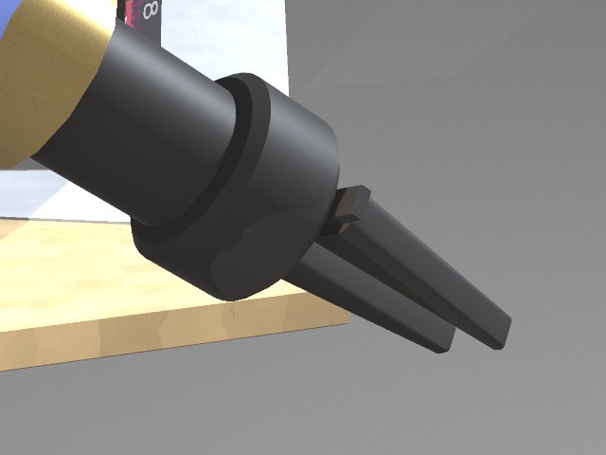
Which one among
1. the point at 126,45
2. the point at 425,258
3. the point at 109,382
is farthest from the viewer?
the point at 109,382

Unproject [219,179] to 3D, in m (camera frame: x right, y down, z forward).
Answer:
(-0.031, -0.018, 0.622)

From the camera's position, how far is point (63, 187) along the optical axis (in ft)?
3.288

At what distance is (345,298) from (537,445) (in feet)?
3.786

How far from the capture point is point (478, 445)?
5.953 feet

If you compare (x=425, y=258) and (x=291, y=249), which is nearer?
(x=291, y=249)

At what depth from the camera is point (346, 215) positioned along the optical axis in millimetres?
633

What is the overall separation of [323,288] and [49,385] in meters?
1.201

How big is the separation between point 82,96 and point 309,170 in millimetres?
94

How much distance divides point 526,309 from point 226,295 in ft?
4.767

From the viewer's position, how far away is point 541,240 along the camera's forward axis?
2225 millimetres

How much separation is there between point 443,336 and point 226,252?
0.497 feet

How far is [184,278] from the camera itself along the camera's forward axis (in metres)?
0.649

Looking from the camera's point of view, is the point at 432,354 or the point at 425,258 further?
the point at 432,354

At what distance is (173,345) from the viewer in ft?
2.980

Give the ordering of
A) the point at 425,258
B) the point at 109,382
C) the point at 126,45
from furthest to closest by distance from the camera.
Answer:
the point at 109,382 → the point at 425,258 → the point at 126,45

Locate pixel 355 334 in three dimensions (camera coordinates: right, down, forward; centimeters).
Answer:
(6.3, 12.7, 199.4)

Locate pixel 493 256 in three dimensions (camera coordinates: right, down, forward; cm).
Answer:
(24.9, 3.8, 217.9)

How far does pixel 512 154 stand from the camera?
244.6cm

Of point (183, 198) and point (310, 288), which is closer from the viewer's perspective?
point (183, 198)

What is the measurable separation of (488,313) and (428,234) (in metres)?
1.519

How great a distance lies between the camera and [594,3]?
9.876 feet

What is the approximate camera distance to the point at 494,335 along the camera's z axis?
0.707 metres
